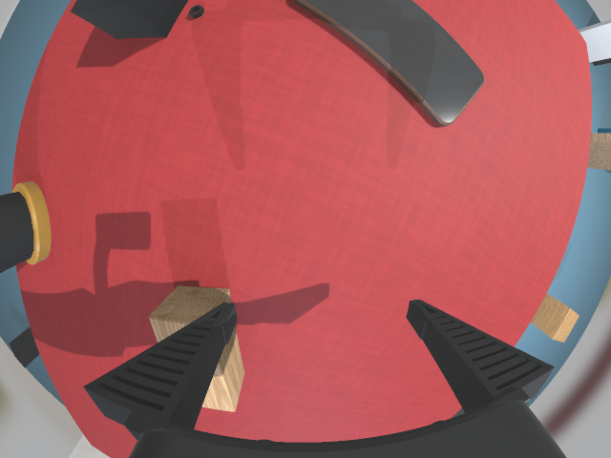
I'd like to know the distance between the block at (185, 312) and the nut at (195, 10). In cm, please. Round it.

My estimate is 21 cm.

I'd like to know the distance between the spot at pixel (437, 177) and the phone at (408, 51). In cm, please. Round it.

My estimate is 9 cm.

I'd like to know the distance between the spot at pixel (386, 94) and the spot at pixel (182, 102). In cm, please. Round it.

My estimate is 13 cm.

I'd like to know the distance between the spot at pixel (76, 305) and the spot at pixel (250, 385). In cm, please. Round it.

My estimate is 21 cm.

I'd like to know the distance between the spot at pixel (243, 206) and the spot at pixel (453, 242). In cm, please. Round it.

My estimate is 15 cm.

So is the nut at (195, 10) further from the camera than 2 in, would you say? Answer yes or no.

Yes.

